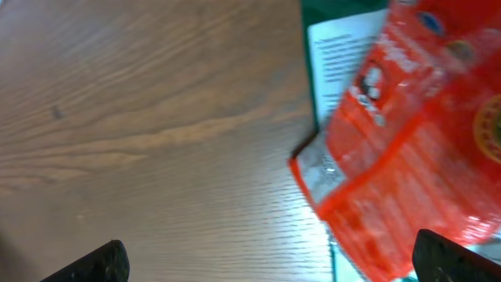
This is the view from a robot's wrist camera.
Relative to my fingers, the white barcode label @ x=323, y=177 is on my right.
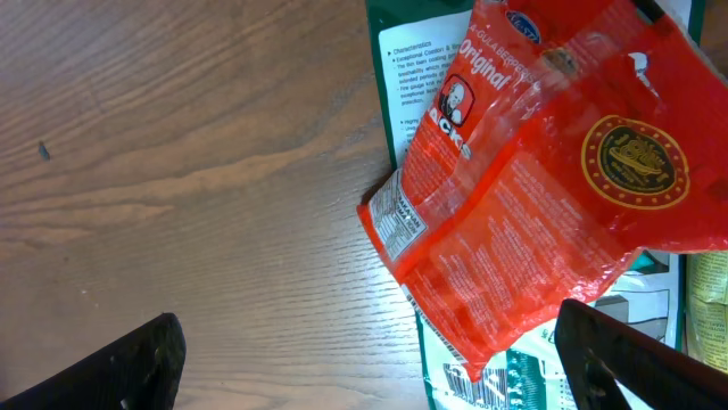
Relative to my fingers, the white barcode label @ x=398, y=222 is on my right.
